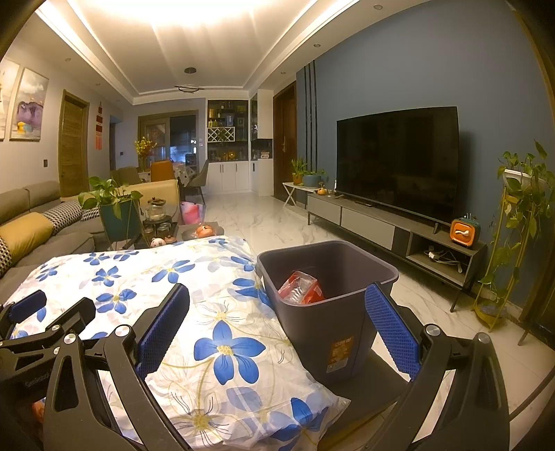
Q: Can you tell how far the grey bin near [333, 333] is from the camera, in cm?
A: 32.5
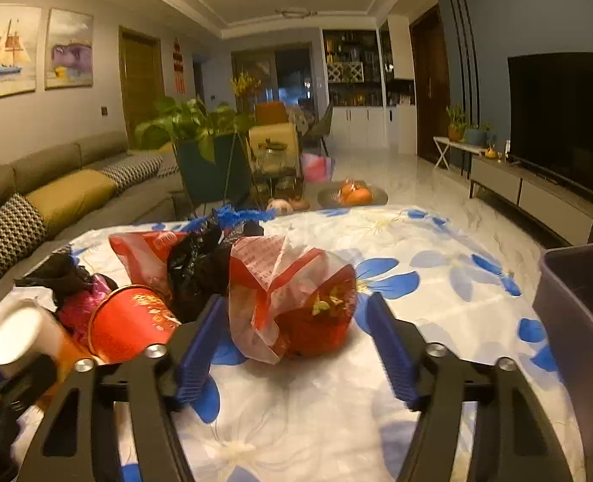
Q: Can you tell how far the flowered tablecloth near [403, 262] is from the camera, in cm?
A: 23.9
